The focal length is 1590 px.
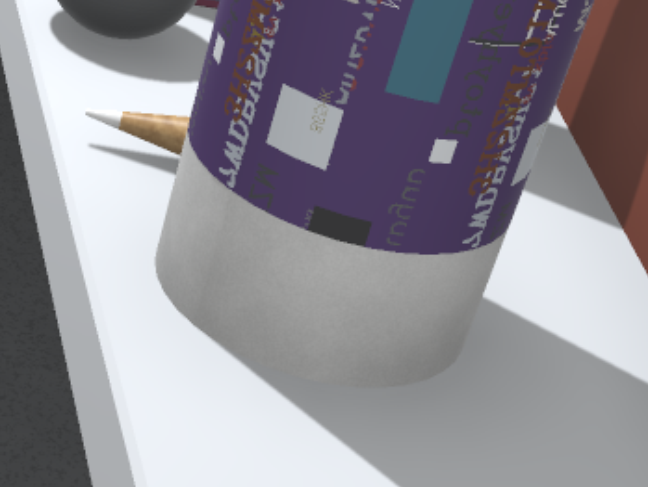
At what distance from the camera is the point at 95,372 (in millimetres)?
392

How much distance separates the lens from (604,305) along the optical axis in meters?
0.477

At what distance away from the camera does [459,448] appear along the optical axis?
39.0cm

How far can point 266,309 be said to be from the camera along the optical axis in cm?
39.2

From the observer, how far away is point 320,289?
0.386 metres

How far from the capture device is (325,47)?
36.1 cm

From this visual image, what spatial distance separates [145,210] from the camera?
0.451 meters

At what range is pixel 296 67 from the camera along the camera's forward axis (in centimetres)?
36.6
